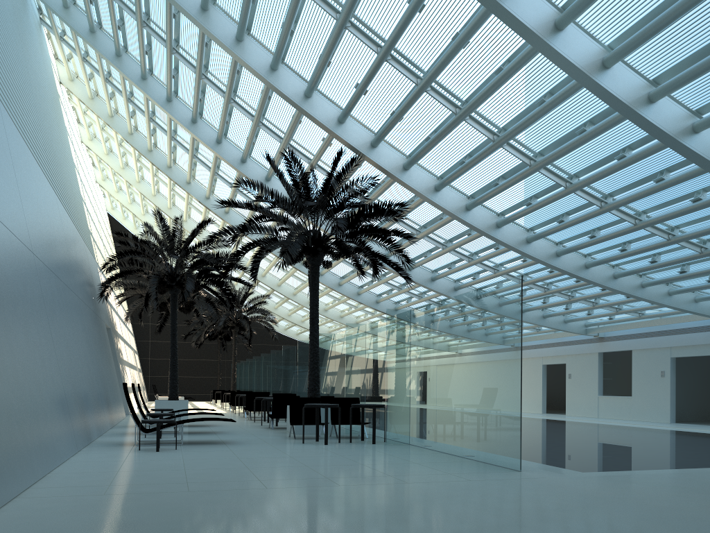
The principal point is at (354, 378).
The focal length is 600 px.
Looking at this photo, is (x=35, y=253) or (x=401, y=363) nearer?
(x=35, y=253)

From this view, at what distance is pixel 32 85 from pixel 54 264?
6095mm

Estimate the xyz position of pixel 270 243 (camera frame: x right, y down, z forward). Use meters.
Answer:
(-1.95, -3.10, 13.86)

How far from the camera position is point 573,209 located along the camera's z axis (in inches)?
564

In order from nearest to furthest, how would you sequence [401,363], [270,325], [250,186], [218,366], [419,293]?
1. [401,363]
2. [250,186]
3. [419,293]
4. [270,325]
5. [218,366]

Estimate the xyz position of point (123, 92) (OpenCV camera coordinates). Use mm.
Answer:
(-8099, -9993, 21109)

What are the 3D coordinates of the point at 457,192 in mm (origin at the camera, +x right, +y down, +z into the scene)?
(2618, -4771, 15477)

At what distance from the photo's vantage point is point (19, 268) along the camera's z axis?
27.6 ft

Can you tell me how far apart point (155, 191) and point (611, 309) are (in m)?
22.0

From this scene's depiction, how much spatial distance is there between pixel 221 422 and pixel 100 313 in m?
5.67

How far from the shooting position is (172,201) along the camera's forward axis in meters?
30.8

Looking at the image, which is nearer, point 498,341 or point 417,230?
point 498,341

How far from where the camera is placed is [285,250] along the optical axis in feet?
42.5

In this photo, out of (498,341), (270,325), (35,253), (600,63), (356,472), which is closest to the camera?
(356,472)

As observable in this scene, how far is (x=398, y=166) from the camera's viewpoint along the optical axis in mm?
14910

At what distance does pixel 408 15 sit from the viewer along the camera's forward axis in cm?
1030

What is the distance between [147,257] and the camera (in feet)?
61.9

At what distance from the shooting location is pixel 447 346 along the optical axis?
1031cm

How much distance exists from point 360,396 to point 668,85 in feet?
28.3

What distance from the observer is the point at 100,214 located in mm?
33164

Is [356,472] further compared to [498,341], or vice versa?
[498,341]

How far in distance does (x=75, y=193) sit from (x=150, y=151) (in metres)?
5.78

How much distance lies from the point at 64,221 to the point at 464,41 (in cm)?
1038
